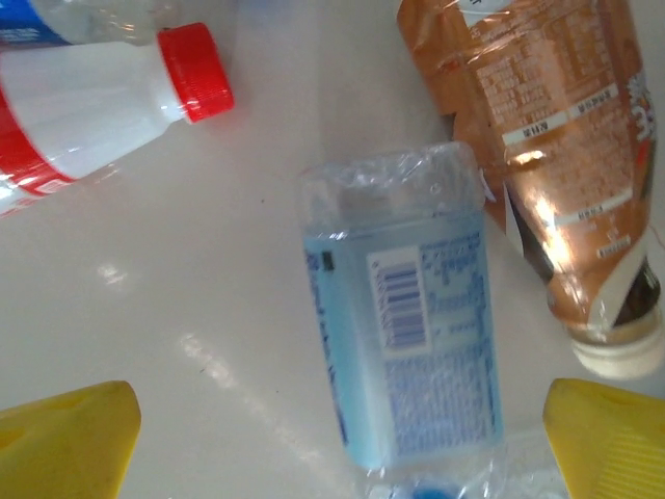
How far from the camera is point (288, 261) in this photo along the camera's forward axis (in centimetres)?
17.1

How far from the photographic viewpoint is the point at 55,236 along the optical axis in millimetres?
169

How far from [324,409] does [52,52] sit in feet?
0.547

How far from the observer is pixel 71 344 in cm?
17.8

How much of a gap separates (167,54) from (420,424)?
14.1cm

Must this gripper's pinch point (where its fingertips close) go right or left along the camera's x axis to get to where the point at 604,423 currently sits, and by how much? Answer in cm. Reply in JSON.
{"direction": "right", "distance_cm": 4.8}

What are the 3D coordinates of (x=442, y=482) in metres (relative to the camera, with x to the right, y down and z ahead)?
(0.035, 0.076, 0.132)

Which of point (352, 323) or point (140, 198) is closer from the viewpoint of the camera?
point (352, 323)

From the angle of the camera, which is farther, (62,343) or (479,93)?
(62,343)

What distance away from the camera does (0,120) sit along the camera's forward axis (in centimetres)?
12.0

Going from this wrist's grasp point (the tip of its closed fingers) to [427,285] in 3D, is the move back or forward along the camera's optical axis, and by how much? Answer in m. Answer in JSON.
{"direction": "forward", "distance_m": 0.022}

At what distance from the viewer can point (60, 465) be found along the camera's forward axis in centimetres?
7.0

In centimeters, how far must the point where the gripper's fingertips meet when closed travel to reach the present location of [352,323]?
2.9

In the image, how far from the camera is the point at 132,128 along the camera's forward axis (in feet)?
0.446

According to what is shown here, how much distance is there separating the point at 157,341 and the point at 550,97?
172 millimetres

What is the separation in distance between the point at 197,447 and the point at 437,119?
179 millimetres

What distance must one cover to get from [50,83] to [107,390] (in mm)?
97

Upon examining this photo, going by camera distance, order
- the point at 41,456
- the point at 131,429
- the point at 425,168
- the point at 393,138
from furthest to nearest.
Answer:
1. the point at 393,138
2. the point at 425,168
3. the point at 131,429
4. the point at 41,456

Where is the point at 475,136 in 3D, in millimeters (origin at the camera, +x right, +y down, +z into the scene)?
(42, -33, 119)

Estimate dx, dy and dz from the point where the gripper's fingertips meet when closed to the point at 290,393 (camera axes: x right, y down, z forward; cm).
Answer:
(-2.1, 3.0, 9.0)

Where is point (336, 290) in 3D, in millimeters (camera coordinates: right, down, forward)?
(1, 12, 119)

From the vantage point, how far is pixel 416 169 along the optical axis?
11.6 centimetres

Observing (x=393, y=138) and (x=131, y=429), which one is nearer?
(x=131, y=429)

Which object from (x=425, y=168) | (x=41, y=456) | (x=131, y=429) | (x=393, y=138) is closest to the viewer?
(x=41, y=456)

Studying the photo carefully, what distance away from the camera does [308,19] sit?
15.3 centimetres

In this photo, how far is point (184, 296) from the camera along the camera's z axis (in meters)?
0.174

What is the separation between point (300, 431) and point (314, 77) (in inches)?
6.04
